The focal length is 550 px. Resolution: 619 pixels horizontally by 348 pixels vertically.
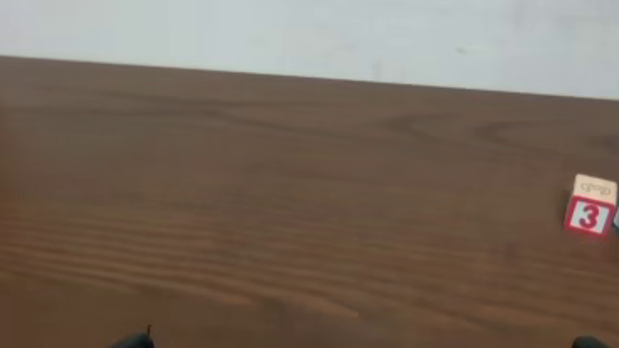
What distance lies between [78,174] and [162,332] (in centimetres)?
20.1

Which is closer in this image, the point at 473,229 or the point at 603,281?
the point at 603,281

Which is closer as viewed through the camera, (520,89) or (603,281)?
(603,281)

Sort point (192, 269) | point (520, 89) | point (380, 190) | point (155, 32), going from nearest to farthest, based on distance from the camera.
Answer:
point (192, 269) < point (380, 190) < point (520, 89) < point (155, 32)

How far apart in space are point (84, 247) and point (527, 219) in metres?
0.312

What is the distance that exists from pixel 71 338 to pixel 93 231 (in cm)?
10.0

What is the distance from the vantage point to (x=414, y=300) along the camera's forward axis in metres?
0.328

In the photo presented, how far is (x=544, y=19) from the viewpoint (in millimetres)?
534

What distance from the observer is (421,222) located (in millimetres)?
393

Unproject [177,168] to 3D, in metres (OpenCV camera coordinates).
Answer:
(-0.108, -0.004, 0.467)

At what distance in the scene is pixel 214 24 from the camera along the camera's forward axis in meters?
0.618

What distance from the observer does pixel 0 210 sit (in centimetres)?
42.3

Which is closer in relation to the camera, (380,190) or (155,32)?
(380,190)

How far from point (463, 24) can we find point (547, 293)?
1.060 feet

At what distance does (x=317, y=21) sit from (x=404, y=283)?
0.343 meters

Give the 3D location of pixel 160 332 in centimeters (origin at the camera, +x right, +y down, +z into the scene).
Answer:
(-8.3, 8.9, 31.7)

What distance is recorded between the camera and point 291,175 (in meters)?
0.452

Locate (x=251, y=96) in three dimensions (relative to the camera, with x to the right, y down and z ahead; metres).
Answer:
(-0.060, -0.082, 0.586)

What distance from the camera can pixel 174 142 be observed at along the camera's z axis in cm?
50.4

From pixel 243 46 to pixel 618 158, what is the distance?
0.405 m

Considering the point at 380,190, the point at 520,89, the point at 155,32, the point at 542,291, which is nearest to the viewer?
the point at 542,291

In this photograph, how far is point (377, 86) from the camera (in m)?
0.601

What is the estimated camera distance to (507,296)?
1.075 ft
